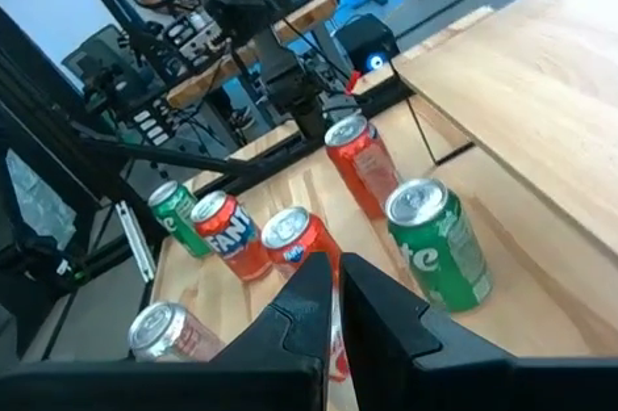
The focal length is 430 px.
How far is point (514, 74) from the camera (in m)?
0.29
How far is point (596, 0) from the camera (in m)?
0.29
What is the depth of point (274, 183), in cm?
62.4
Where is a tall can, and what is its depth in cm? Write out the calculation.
Position in the image: (226, 226)
Endpoints: (216, 252), (251, 220)
Size in the image = √((251 - 216)² + (252 - 220)²) = 47 px
True size ≈ 5.2 cm
Distance from the camera = focal length · true size / size in the image = 430 · 5.2 / 47 = 47.6 cm
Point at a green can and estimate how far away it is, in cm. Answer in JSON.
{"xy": [430, 230], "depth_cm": 29.2}
